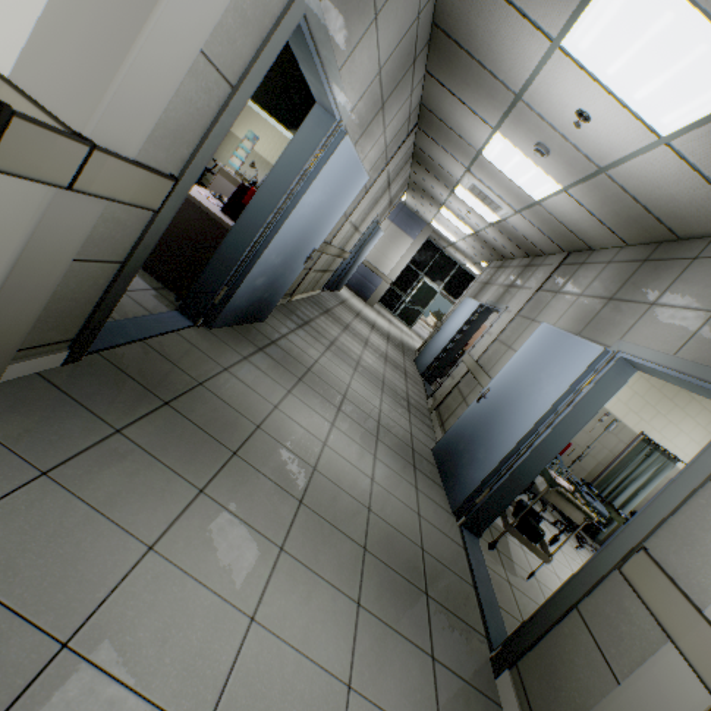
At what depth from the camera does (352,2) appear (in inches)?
104

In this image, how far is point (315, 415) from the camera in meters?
4.25

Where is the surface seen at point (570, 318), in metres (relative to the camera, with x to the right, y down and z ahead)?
(2.48, -0.41, 5.33)

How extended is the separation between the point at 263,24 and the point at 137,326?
2111 mm

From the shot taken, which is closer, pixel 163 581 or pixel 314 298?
pixel 163 581

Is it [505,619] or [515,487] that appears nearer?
[505,619]

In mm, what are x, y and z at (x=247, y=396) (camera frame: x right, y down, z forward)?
(-832, 323, 3642)

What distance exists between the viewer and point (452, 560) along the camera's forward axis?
3.56 meters

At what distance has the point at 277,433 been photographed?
3457 mm

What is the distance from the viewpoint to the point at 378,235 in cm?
1240

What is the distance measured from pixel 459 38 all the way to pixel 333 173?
60.8 inches

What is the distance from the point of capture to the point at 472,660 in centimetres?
263

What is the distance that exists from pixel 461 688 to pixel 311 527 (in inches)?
44.9

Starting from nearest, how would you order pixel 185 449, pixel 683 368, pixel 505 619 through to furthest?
1. pixel 185 449
2. pixel 683 368
3. pixel 505 619

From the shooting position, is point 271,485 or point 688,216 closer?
point 271,485

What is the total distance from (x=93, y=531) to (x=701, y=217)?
4602 mm

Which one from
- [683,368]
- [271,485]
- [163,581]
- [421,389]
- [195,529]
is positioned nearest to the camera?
[163,581]

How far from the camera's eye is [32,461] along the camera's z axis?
1868 millimetres

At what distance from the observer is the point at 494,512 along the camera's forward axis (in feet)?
13.8

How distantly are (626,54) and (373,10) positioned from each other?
156 centimetres

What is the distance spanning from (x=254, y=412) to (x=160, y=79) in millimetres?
2261

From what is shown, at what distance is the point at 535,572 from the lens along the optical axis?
459cm

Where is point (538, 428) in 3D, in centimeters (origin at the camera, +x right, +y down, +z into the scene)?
(165, 66, 414)
